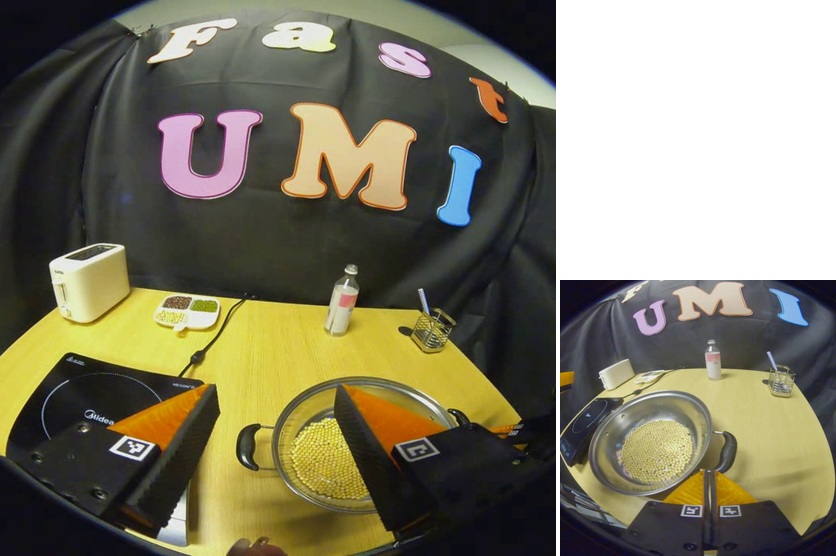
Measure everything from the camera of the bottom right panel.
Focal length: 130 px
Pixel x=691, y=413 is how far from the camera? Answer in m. Maybe 0.273 metres.
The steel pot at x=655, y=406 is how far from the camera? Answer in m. Maybe 0.315 metres.
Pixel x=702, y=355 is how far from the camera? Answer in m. Maybe 0.607 metres.
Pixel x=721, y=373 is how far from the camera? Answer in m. Maybe 0.559 metres.
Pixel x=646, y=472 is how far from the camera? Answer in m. Maybe 0.214 metres.
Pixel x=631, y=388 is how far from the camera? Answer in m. Maybe 0.575 metres.
